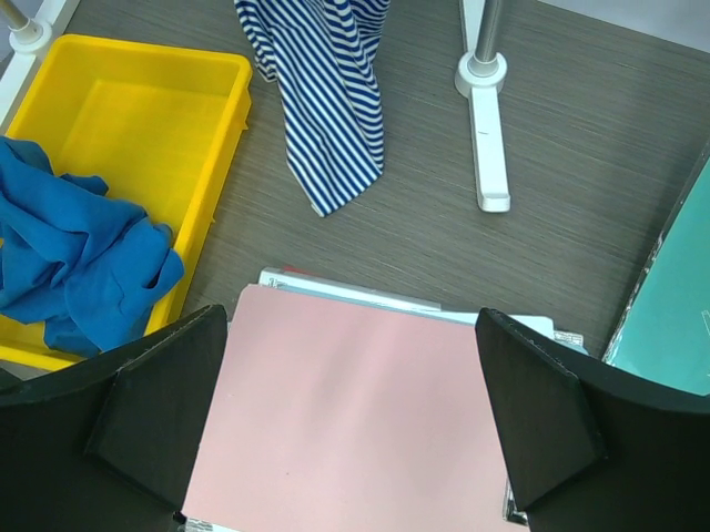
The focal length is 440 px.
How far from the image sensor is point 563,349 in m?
0.103

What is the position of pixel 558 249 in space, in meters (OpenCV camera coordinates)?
(0.216, -0.017, 0.463)

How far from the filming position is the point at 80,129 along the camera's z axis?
1.785ft

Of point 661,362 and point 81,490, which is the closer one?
point 81,490

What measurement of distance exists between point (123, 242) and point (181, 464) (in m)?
0.369

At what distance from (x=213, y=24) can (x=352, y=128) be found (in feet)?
0.898

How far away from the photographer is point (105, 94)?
55.8 centimetres

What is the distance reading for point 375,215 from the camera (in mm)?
486

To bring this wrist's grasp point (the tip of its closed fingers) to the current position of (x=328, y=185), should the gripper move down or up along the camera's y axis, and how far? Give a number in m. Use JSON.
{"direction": "up", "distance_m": 0.108}

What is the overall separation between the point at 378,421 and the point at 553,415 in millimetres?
325

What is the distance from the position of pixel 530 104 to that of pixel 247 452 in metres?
0.496

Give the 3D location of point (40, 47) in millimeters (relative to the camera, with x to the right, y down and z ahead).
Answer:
(-413, -286, 562)

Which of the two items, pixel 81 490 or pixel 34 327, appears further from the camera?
pixel 34 327

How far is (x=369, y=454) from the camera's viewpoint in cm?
38.8

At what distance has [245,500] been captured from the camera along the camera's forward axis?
382mm

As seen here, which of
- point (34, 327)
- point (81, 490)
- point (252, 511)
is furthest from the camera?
point (34, 327)

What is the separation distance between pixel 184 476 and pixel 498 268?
0.399 m

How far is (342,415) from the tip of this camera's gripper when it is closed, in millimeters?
279

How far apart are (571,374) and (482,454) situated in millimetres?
335

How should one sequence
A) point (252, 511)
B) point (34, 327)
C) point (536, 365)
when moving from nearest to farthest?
1. point (536, 365)
2. point (252, 511)
3. point (34, 327)

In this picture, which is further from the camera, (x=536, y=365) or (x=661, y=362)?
(x=661, y=362)

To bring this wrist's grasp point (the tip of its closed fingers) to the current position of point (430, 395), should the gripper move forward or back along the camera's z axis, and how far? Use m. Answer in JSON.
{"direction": "forward", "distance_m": 0.252}

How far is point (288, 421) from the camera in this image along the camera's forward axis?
40.2 cm

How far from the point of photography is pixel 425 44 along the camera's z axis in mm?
558

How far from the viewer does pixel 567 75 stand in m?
0.533

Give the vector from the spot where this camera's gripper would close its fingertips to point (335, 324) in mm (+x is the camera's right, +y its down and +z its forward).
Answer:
(-18, 40, 279)

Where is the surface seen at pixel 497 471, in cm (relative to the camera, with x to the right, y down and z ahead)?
(12.3, 17.9, 37.5)
